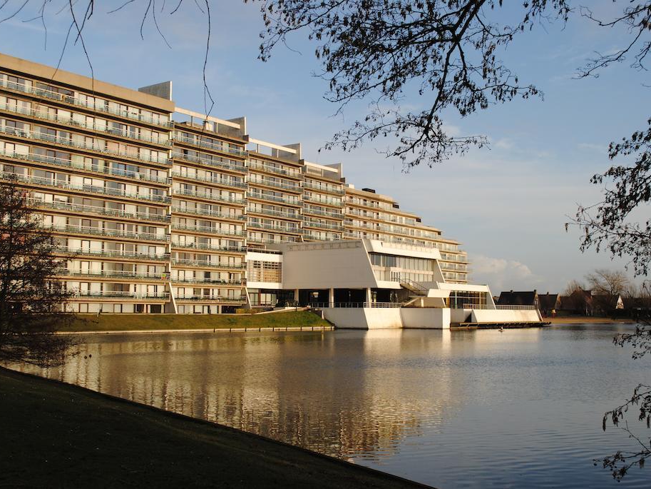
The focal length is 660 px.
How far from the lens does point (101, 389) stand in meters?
26.4

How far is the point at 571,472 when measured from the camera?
15.3 metres

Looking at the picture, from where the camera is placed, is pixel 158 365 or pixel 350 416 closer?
pixel 350 416

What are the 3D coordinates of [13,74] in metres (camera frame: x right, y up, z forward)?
(-35.77, 19.44, 74.65)

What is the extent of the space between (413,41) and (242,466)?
24.4 ft

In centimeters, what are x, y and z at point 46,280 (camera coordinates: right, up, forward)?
(-1092, -140, 2555)

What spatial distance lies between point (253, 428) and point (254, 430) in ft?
1.10

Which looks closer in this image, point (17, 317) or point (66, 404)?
point (66, 404)

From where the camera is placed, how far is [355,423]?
20.2 meters

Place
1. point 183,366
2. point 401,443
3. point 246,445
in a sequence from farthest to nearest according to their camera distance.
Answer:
point 183,366
point 401,443
point 246,445

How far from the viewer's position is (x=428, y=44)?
9225 mm

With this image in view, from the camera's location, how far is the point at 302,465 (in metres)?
12.7

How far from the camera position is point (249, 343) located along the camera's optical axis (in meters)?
60.8

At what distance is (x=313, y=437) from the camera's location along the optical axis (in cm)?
1781

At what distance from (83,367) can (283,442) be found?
23399mm

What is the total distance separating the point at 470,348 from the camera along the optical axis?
59114mm

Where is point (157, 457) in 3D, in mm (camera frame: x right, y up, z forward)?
(-2821, -3574, 10981)

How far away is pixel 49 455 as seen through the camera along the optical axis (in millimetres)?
9978

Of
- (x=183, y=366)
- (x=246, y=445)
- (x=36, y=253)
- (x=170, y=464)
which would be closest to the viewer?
(x=170, y=464)

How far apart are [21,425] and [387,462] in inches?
322

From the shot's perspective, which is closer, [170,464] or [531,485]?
[170,464]

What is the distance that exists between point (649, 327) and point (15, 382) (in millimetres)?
15920

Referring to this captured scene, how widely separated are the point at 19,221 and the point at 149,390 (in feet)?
28.8
